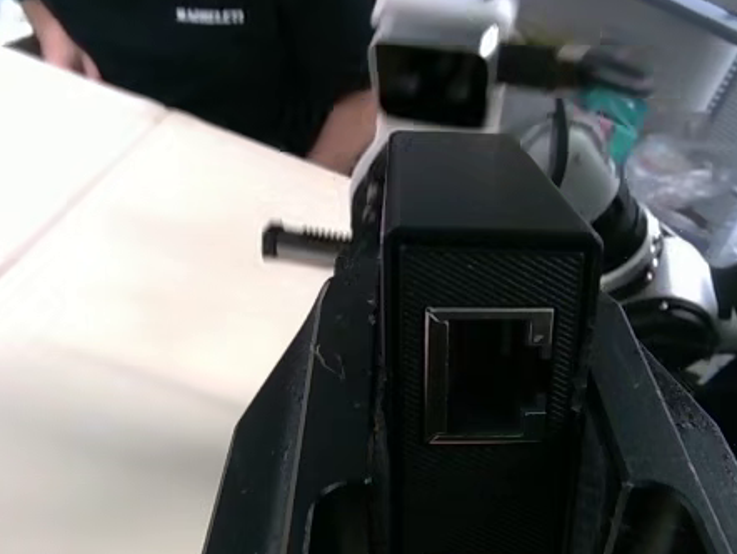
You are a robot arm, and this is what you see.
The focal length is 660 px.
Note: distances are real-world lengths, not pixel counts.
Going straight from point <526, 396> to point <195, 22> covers 84 cm.
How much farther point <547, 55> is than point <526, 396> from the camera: 15 cm.
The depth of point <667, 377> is 7 cm.
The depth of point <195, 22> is 80 cm.
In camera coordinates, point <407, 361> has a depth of 7 cm.
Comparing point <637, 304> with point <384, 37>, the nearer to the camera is point <384, 37>.
